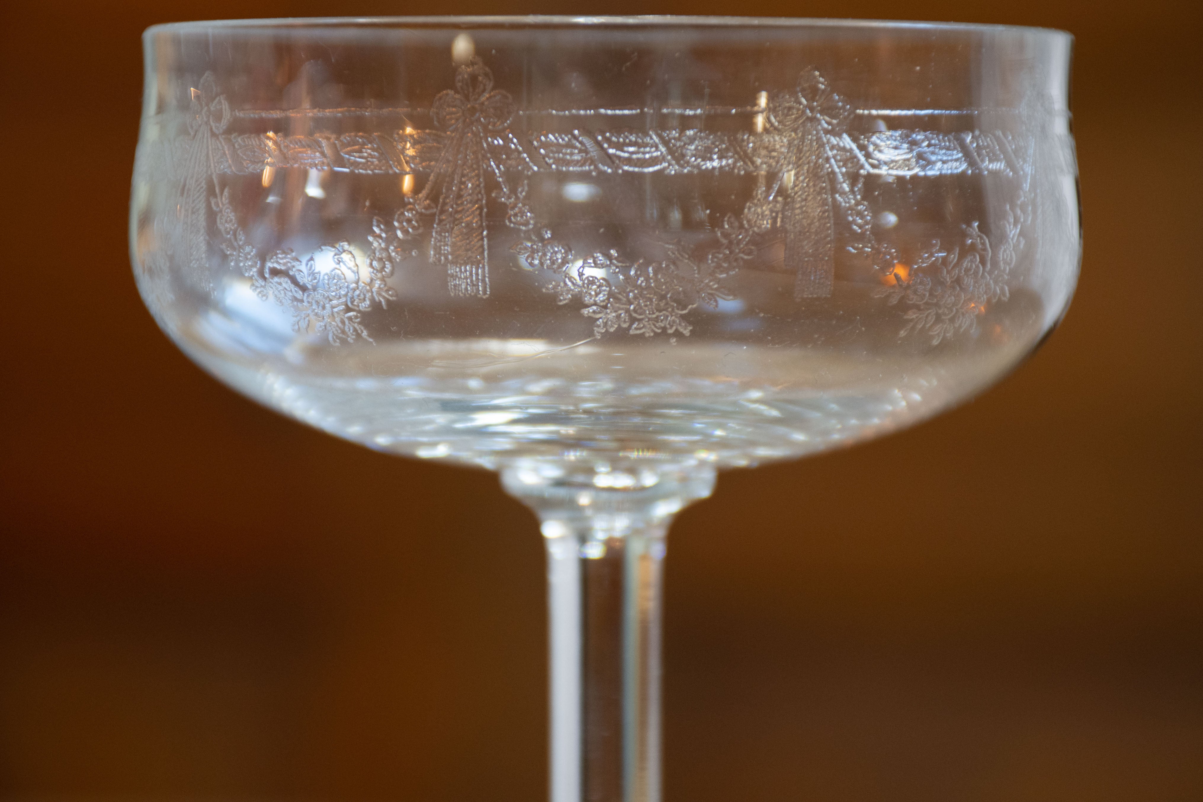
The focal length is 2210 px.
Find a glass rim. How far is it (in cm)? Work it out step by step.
Location: (591, 22)
Edges: (150, 29), (1067, 36)
Size in the image = sqrt((1067 - 150)^2 + (36 - 29)^2) = 917 px
Real size ≈ 9.0 cm
Distance = focal length * real size / size in the image = 2210 * 9.0 / 917 = 21.7 cm
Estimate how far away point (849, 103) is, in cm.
22.1
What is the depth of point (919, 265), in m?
0.225
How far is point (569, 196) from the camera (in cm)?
21.7
